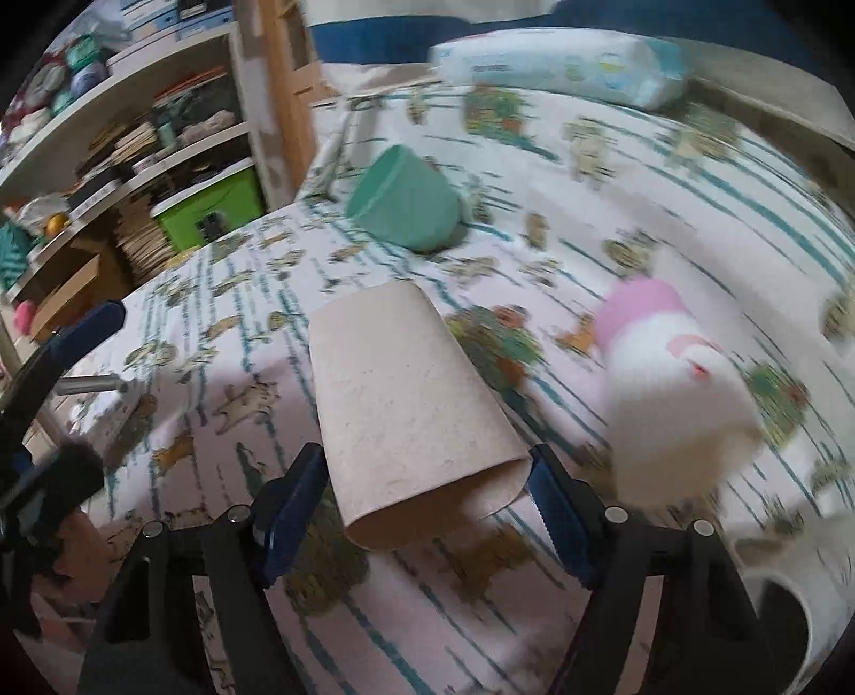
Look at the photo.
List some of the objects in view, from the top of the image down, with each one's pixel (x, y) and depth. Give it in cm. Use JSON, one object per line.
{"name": "green cup", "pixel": [401, 200], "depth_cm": 25.9}
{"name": "green storage box", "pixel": [204, 211], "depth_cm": 94.3}
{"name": "pink and white cup", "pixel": [683, 418], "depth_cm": 9.2}
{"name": "white cardboard tube", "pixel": [417, 446], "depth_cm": 9.9}

